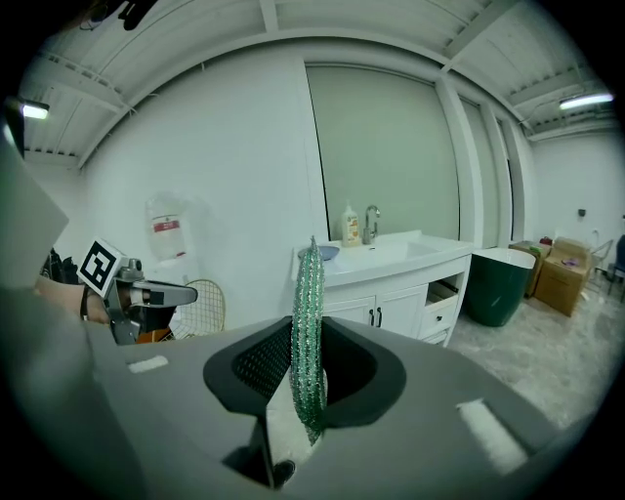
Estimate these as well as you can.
Is the camera more than 22 inches away from the point at (418, 246)?
Yes.
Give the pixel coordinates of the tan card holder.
I can't tell, because I don't see any tan card holder.
Tell me the distance from the camera to the point at (247, 265). Answer in inches. No need to be exact.
Approximately 41 inches.
